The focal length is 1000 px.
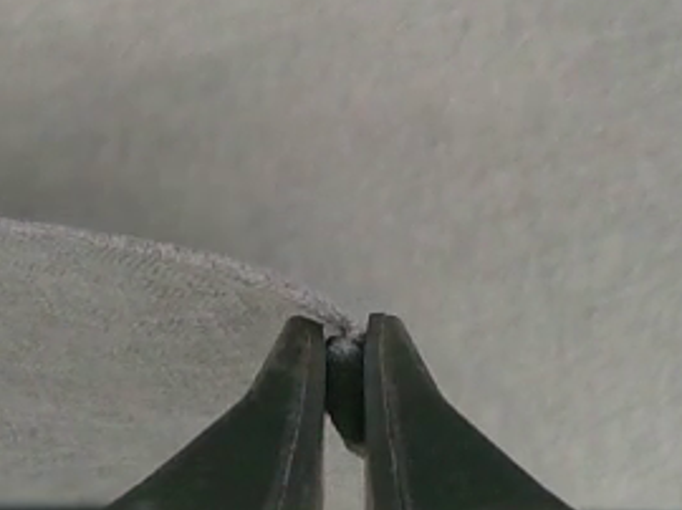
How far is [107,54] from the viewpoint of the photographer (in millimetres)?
250

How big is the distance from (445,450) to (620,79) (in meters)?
0.220

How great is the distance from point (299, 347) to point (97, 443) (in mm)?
150

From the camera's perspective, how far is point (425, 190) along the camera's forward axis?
0.277 metres

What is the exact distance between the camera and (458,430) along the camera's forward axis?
9.9 centimetres

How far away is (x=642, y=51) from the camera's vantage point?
0.289 meters

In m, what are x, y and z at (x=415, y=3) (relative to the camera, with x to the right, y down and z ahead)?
(0.020, -0.069, 0.269)

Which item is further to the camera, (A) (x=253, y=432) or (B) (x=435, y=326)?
(B) (x=435, y=326)

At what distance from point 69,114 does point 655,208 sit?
17.1cm

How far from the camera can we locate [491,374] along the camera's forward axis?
0.952 ft

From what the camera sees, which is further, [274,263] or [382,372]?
[274,263]

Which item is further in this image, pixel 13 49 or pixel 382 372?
pixel 13 49

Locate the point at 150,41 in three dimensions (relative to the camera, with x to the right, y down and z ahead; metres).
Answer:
(-0.049, -0.055, 0.253)

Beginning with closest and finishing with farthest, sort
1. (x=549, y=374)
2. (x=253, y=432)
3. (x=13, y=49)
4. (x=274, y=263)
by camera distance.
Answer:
(x=253, y=432), (x=13, y=49), (x=274, y=263), (x=549, y=374)

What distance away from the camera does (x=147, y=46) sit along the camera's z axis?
253mm

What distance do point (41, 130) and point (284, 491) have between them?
18.6 centimetres

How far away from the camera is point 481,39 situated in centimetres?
27.6

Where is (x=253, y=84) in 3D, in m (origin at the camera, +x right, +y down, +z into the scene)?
(-0.023, -0.045, 0.261)

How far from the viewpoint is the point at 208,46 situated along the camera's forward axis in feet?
0.842

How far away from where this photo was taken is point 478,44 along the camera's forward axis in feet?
0.904

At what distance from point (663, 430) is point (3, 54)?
0.723 ft

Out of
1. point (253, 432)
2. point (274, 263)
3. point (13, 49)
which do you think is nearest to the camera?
point (253, 432)

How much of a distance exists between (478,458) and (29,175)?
185mm
